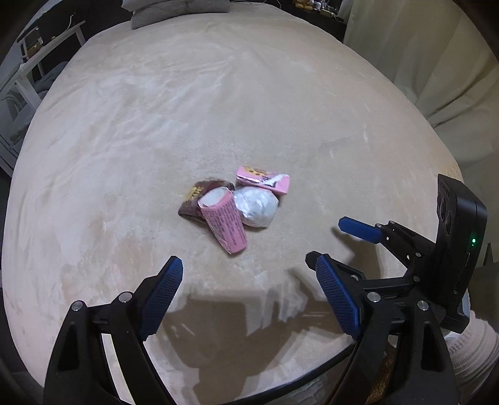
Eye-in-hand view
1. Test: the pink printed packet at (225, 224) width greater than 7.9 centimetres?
No
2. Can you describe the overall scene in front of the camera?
A few small items, including pink ones, a brown wrapper and a crumpled white wad, lie in a cluster on a large beige surface. Black gripper arms with blue pads reach in from the bottom and the right. A pale curtain hangs at the upper right, and grey cushions sit at the far edge.
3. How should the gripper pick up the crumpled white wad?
Close the pads gently around its sides, taking care not to catch the items packed against it.
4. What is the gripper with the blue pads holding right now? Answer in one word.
Nothing
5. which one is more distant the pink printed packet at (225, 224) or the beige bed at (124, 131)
The beige bed is more distant.
